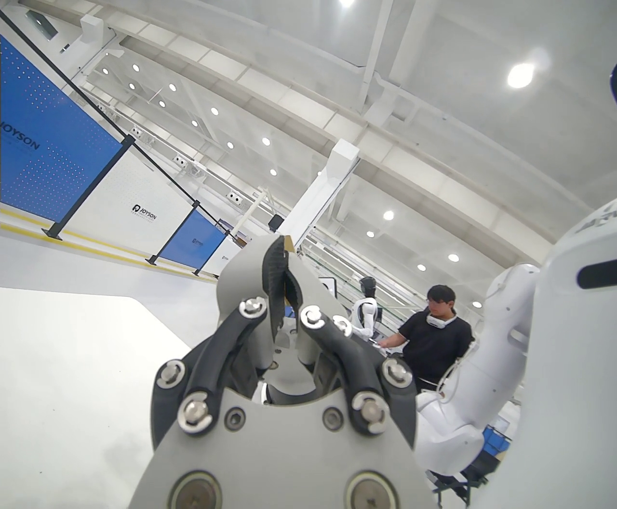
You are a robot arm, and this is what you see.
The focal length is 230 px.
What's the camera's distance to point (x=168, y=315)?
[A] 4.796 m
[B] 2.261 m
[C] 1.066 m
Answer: [B]
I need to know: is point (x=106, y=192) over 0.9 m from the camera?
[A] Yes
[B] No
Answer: [A]
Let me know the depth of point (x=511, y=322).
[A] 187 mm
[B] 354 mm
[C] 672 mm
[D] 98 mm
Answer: [B]
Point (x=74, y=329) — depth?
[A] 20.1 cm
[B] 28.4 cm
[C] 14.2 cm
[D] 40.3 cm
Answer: [D]
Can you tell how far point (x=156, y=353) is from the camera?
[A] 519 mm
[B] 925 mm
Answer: [A]
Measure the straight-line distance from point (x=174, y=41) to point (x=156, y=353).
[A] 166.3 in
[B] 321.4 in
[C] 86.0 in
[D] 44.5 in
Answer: [B]
